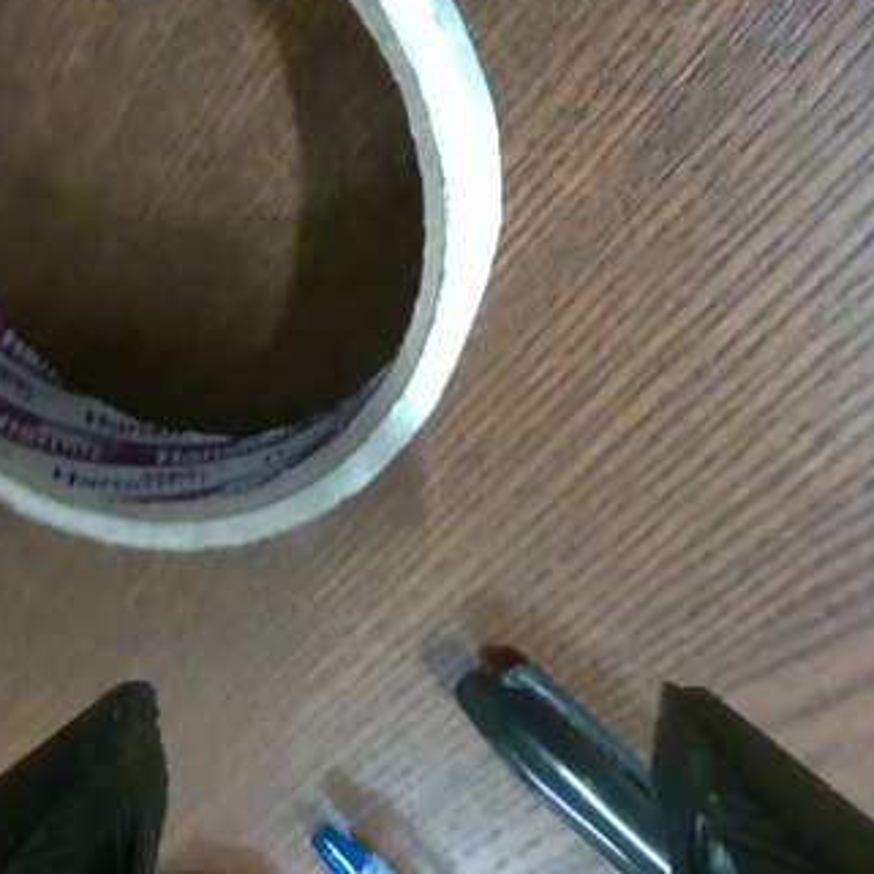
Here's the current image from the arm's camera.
Determine the vertical component, in the gripper camera image, of the pen at x=352, y=853's offset from the gripper's pointing line. Answer in a sentence.
=> Jog 0.073 m down.
Determine the vertical component, in the gripper camera image, of the tape roll's offset from the gripper's pointing line. Answer in a sentence.
=> Jog 0.009 m up.
In the direction the gripper is pointing, how far off is the pen at x=352, y=853? Tell me briefly.
=> Approximately 0.042 m.
Depth estimate for the tape roll, please. Tell me briefly.
=> Around 0.124 m.
Horizontal alignment with the pen at x=352, y=853 requires moving which way, left or right? Tell me briefly.
=> left
lateral delta fingertips to the tape roll
Tell me briefly.
=> About 0.040 m to the left, I think.
